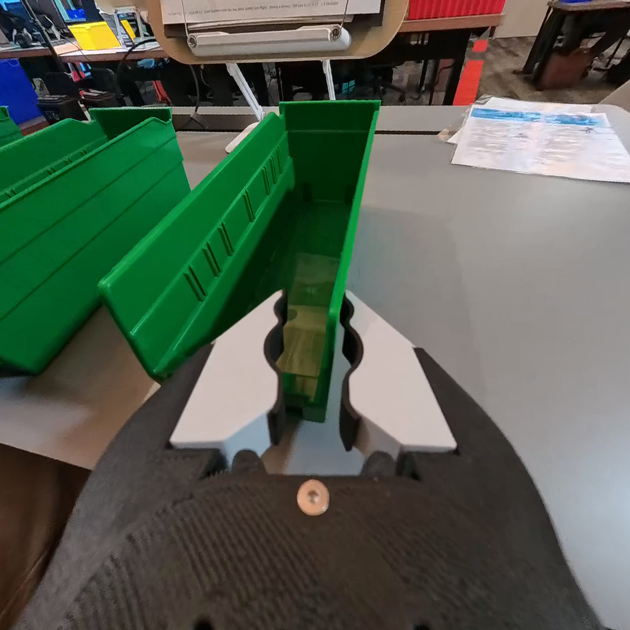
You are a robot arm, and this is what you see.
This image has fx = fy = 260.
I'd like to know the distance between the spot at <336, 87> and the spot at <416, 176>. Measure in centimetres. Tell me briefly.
The Euclidean distance from the spot at <336, 87> to the spot at <416, 176> measures 242.4 centimetres.
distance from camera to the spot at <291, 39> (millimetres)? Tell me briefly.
From where the picture was taken, the spot at <291, 39> is about 318 millimetres away.
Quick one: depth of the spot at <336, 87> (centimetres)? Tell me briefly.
The z-distance from the camera to the spot at <336, 87> is 214.4 centimetres.
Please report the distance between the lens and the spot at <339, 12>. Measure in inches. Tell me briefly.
Relative to the camera, the spot at <339, 12> sits at a depth of 12.1 inches.
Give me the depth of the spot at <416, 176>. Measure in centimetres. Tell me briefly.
Along the camera's viewing axis, the spot at <416, 176> is 37.2 centimetres out.
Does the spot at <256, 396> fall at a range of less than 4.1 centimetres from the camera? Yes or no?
No.
